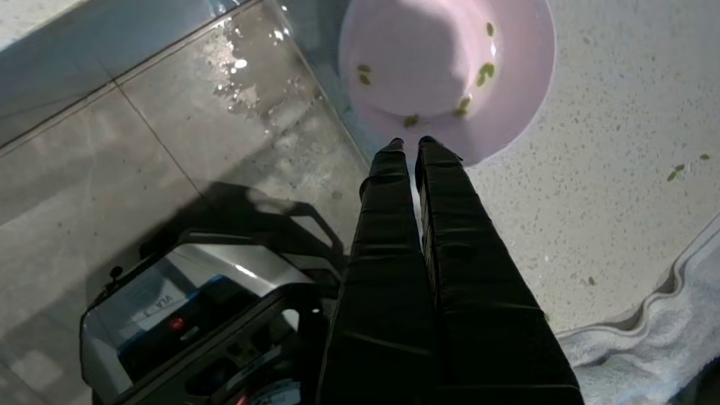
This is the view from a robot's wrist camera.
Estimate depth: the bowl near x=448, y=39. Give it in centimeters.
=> 29.1 centimeters
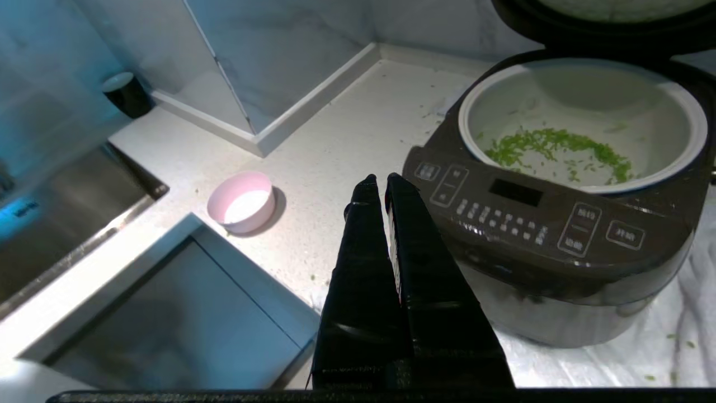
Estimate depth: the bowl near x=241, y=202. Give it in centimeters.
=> 66.6 centimeters
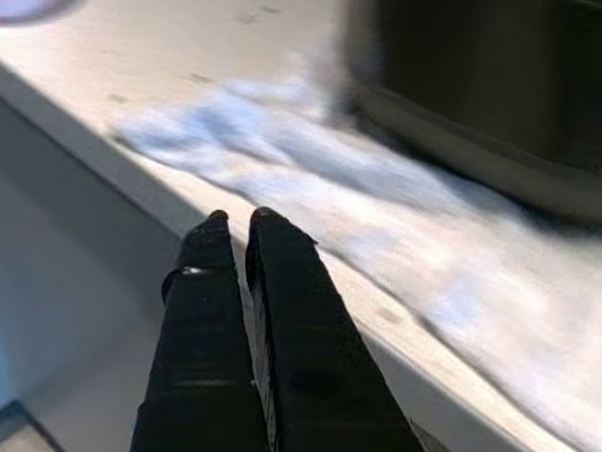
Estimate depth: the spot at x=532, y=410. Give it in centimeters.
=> 36.6 centimeters
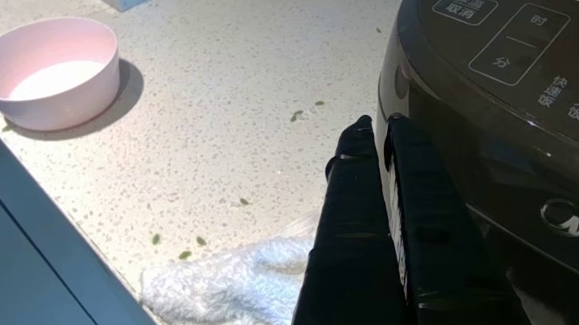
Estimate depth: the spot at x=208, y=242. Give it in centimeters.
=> 37.0 centimeters
